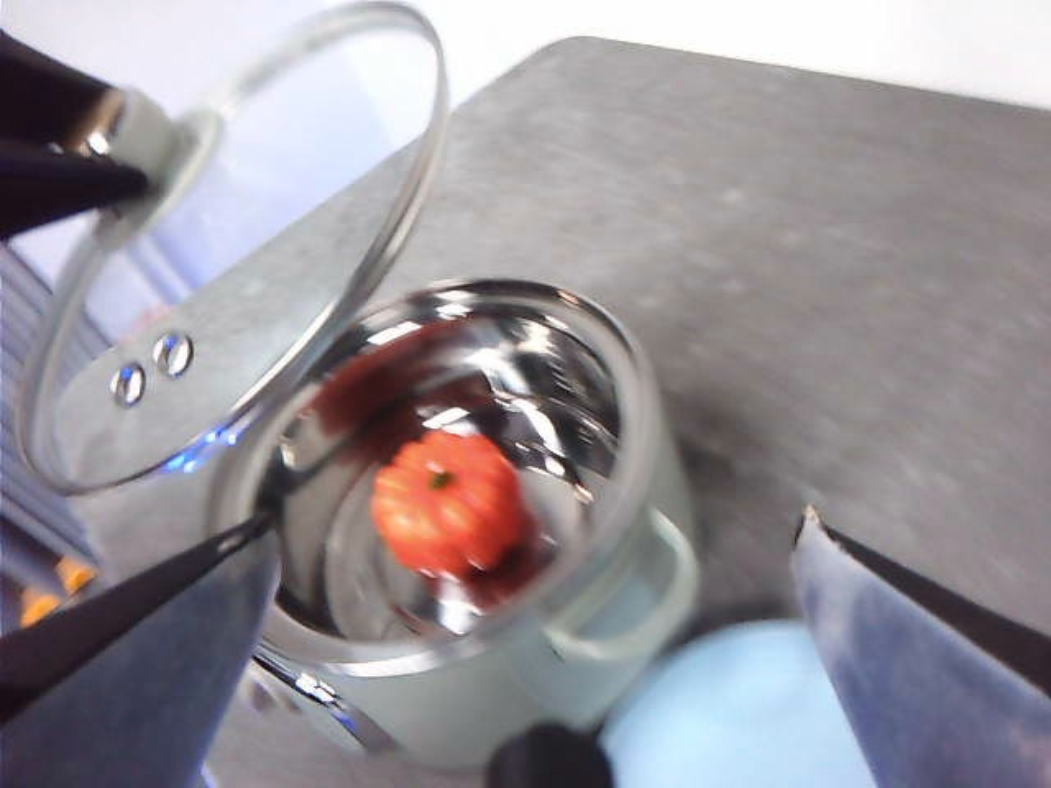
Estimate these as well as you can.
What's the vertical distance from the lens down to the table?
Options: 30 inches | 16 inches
16 inches

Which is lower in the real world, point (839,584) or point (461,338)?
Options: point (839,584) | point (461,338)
point (461,338)

